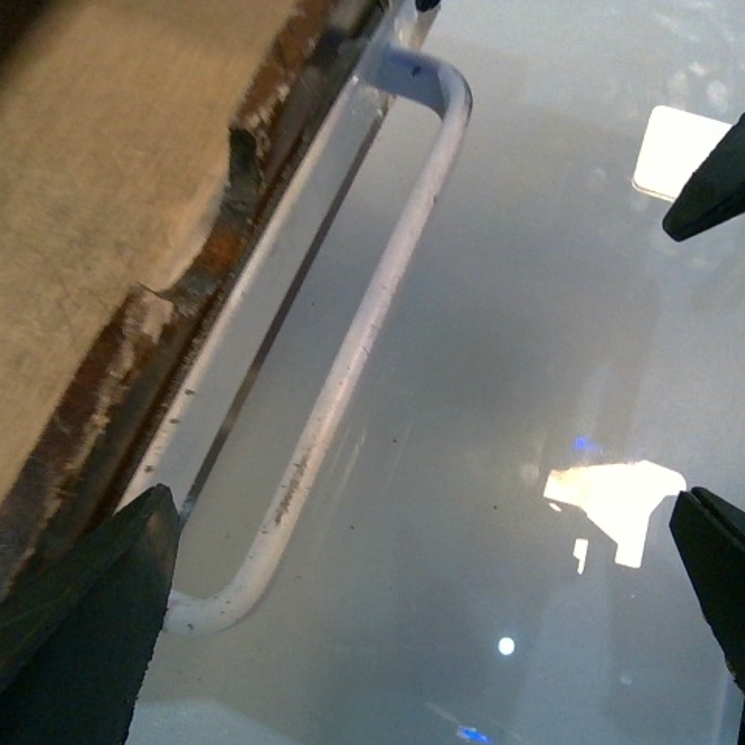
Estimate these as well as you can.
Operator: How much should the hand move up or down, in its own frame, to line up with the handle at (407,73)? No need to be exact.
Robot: up by 0.05 meters
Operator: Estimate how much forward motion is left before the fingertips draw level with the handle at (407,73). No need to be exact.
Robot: 0.12 meters
